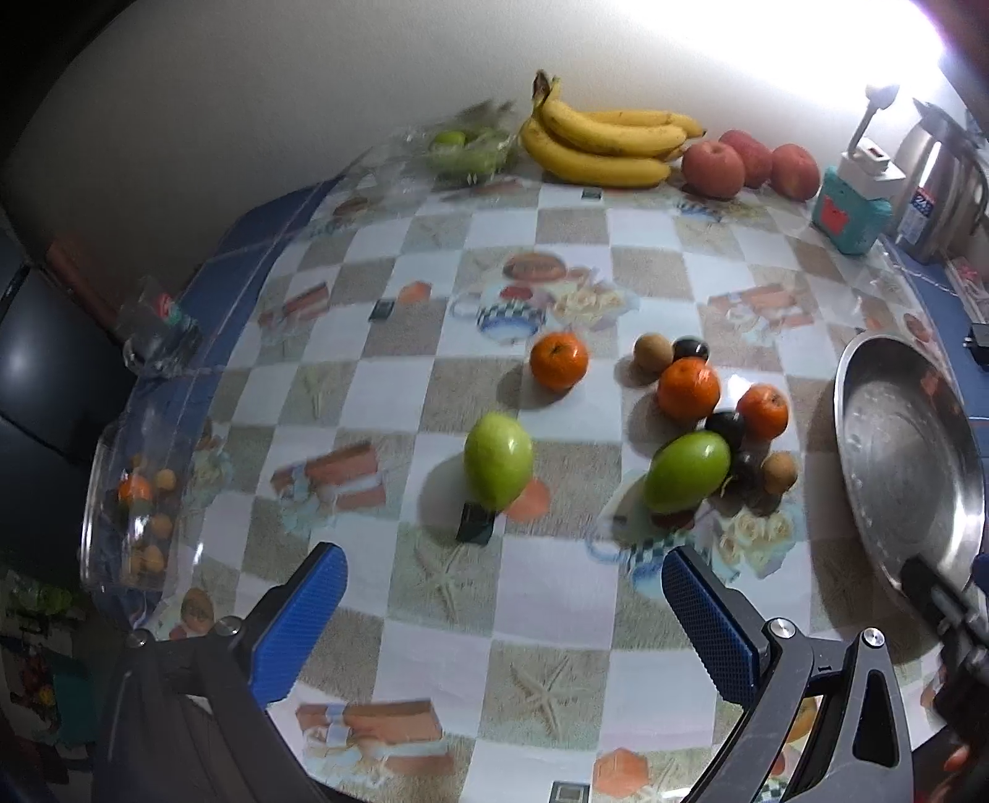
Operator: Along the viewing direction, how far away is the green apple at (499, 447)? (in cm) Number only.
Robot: 19.5
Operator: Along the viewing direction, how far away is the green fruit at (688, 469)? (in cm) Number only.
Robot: 18.1
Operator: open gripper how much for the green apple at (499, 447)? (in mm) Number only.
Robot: 36
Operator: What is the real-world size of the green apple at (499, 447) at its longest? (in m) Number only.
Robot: 0.052
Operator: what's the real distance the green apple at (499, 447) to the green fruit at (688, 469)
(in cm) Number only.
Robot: 10.0
